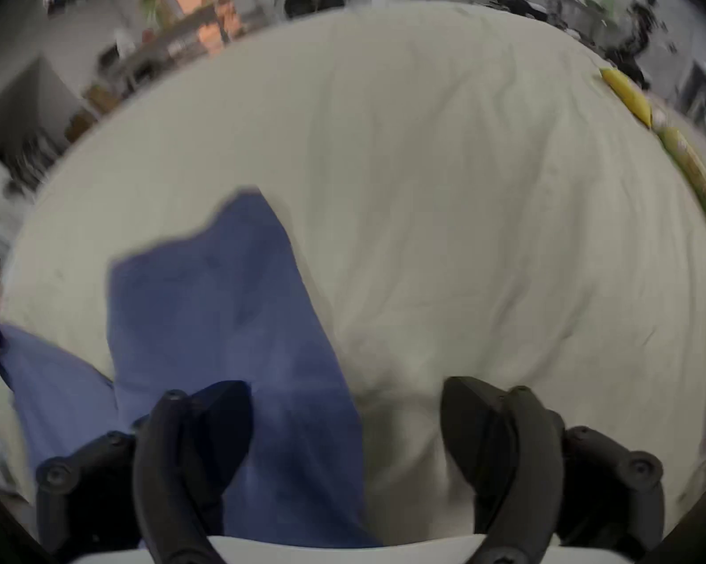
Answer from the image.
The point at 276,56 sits 18 cm from the camera.
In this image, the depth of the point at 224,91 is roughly 18 cm.
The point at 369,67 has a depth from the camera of 16 cm.
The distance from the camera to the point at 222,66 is 20 cm.
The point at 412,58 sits 15 cm from the camera.
